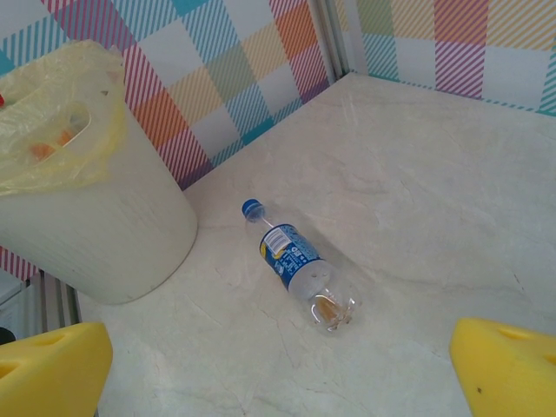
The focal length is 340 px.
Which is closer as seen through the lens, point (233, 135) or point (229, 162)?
point (229, 162)

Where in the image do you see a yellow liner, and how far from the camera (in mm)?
[35,177], 341 mm

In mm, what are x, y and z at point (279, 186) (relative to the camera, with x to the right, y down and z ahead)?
(9, -39, 575)

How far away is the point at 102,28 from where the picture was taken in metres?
0.539

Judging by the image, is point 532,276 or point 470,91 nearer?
point 532,276

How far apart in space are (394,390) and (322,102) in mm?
565

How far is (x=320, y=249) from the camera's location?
17.91 inches

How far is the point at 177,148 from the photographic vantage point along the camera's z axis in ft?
2.282

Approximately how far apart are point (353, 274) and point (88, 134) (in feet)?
1.099

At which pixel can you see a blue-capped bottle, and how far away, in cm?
[295,261], 38.0 cm

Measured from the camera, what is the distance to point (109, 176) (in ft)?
1.283

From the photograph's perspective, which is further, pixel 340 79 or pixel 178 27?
pixel 340 79

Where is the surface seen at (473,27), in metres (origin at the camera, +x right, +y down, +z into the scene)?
(0.298, -0.272, 0.505)

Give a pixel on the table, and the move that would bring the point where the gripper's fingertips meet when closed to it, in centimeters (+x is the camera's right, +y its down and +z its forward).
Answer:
(434,174), offset (22.3, -8.5, 38.1)

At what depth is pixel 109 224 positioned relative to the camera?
0.424 meters

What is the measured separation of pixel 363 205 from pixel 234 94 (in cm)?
38.9

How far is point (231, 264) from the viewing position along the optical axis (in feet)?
1.619

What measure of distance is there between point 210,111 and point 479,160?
49.3cm

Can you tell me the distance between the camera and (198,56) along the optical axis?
0.639 meters

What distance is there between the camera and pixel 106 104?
0.371 m

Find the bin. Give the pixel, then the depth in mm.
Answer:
(96,235), 423 mm
